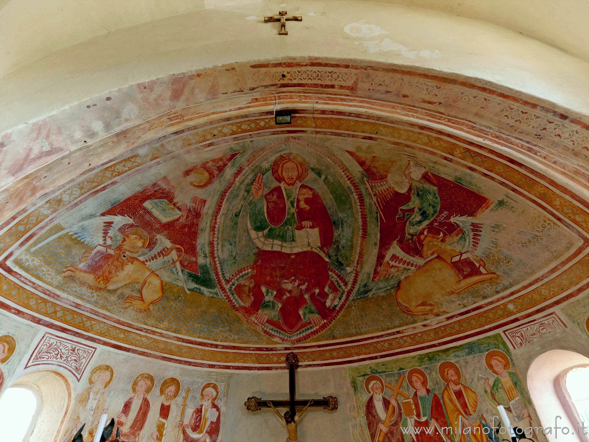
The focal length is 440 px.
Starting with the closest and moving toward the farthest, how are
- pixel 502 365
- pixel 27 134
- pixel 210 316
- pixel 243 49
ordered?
pixel 27 134, pixel 243 49, pixel 502 365, pixel 210 316

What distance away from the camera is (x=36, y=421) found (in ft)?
17.8

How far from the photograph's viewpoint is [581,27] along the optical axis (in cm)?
470

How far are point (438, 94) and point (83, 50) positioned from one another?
12.4 ft

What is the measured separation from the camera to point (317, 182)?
666cm

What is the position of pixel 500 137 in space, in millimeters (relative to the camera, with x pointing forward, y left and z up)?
(4621, -2185, 884)

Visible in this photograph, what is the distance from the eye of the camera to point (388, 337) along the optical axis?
21.9 ft

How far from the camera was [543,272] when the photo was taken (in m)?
5.38

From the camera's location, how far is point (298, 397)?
656 centimetres

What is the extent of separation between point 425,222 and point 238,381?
12.0 feet

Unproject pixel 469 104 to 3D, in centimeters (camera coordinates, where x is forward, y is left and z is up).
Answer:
(468, -188, 125)

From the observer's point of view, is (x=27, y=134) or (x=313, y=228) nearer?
(x=27, y=134)

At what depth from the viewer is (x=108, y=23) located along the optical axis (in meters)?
4.78

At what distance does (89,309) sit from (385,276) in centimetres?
428

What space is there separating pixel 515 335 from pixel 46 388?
6085mm

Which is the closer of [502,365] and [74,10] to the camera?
[74,10]

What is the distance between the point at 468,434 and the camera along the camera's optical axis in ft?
18.2

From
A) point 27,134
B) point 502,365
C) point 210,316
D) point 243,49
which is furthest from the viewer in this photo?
point 210,316

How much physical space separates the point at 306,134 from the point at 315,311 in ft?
9.77

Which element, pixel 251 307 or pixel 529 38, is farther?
pixel 251 307

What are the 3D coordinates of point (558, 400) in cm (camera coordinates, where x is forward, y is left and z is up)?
(545, -330, -225)

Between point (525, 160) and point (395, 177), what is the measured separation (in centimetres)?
181

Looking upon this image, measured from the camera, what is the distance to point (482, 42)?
4957 millimetres
